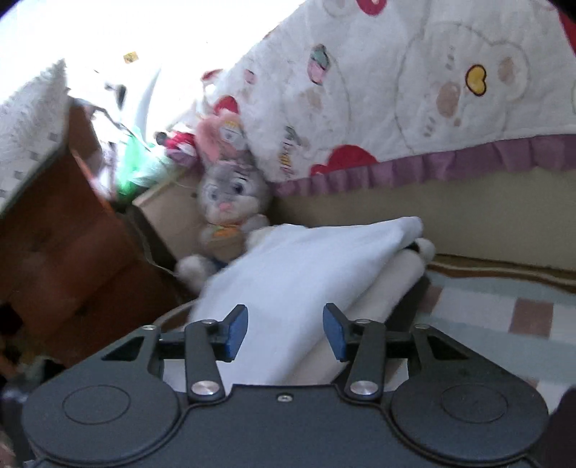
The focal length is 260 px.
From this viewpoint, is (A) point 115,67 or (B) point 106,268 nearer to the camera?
(B) point 106,268

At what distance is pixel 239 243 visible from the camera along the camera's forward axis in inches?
28.51

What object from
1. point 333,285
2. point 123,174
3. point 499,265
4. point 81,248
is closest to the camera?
point 333,285

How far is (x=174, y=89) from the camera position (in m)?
0.90

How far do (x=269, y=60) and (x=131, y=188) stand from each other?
534mm

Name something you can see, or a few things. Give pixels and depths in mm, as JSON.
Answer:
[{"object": "cardboard box", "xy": [169, 212], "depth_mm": 789}, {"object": "white garment", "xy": [299, 281], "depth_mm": 290}, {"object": "quilted bear-print blanket", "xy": [414, 90], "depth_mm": 305}]

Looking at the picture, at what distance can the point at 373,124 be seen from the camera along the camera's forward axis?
1.305 ft

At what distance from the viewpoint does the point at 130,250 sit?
0.55m

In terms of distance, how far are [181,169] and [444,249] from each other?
0.76m

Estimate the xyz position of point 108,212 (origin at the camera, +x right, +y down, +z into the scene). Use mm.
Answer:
(-384, -82, 497)

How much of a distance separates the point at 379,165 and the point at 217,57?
0.88 metres

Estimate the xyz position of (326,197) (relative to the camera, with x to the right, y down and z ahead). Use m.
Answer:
(0.105, -0.123, 0.617)

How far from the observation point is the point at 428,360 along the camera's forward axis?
6.3cm

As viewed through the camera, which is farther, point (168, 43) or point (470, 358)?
point (168, 43)

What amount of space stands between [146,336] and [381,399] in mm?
74

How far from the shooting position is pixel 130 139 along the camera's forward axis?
0.67 m

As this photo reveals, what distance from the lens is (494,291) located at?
0.33m

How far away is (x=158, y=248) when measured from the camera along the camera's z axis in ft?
2.62
